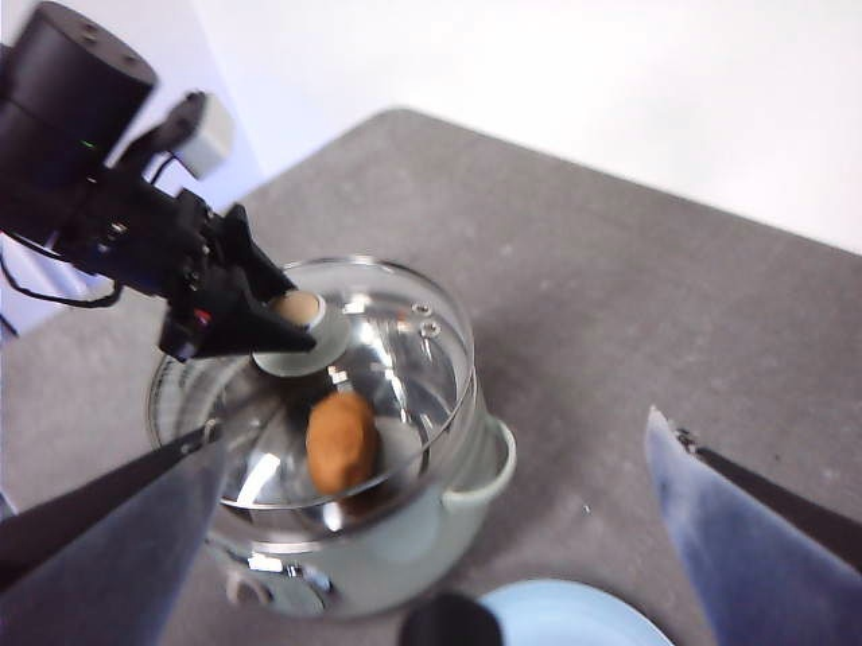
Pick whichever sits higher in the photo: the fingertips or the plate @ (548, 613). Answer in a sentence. The fingertips are higher in the photo.
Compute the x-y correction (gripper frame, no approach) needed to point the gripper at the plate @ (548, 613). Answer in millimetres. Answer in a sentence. The in-plane displacement from the gripper axis to the plate @ (548, 613) amounts to 80 millimetres right and 294 millimetres down.
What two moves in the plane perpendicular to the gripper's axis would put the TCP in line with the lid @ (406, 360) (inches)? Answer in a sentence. Aligning the claw with the lid @ (406, 360) in gripper coordinates takes 1.2 inches left and 6.1 inches down.
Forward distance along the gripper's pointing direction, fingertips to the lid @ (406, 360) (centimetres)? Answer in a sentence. Measured along the approach axis, the fingertips are short of the lid @ (406, 360) by 37.5 centimetres.
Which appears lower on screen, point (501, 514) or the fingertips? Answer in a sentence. In the camera image, point (501, 514) appears lower than the fingertips.
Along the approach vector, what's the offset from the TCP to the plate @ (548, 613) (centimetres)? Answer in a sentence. Along the tool axis, the plate @ (548, 613) sits beyond the tool tip by 22.8 centimetres.
